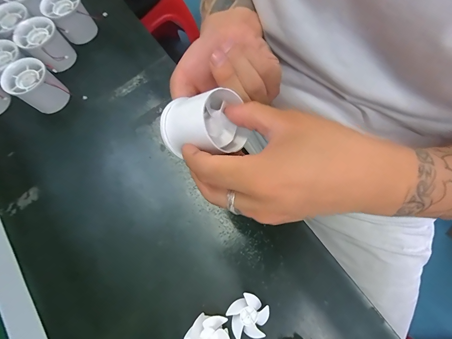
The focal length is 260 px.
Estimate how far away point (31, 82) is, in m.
0.331
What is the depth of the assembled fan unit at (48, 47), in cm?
38.6
